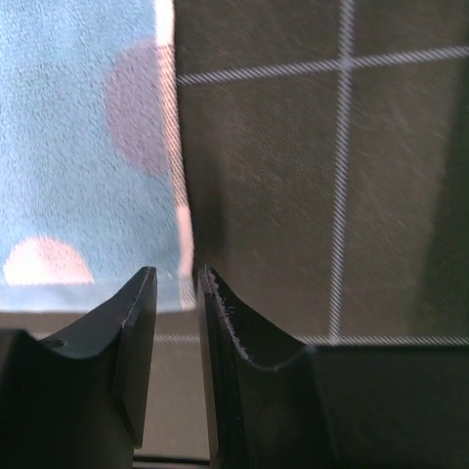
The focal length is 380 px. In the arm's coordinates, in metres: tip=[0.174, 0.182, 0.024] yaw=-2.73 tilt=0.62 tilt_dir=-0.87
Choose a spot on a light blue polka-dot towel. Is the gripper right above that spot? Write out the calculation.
Light blue polka-dot towel: at (26, 175)
Where the gripper would land: (182, 268)
Gap right in the picture: about -0.066 m
Gap up in the picture: about 0.036 m
Picture right, in the arm's axes = (cos(yaw), sin(yaw)) = (cos(-2.73), sin(-2.73)) = (-0.916, -0.400)
Picture up, in the arm's axes = (-sin(yaw), cos(yaw)) = (0.400, -0.916)
Move = gap right * picture right + gap up * picture up = -0.066 * (-0.916, -0.400) + 0.036 * (0.400, -0.916) = (0.075, -0.007) m
Target = tip + move = (0.174, 0.182) + (0.075, -0.007) = (0.249, 0.175) m
Distance to move = sqrt(0.075^2 + (-0.007)^2) = 0.075 m
Lined up (within 0.02 m)? 0.075 >= 0.02, so no
